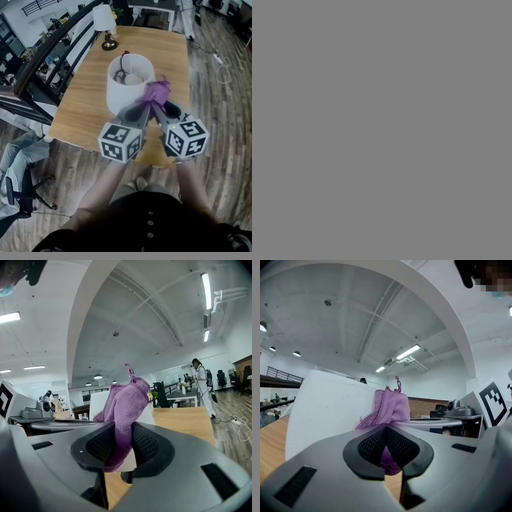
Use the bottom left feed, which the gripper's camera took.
estimated depth of the spot at <128, 337> (feet): 11.0
d(the spot at <157, 321>, the spot at <141, 320>) (feet): 2.3
estimated depth of the spot at <78, 385> (feet): 21.0
3D distance between the spot at <155, 376> and the spot at <78, 385> (feet): 24.5
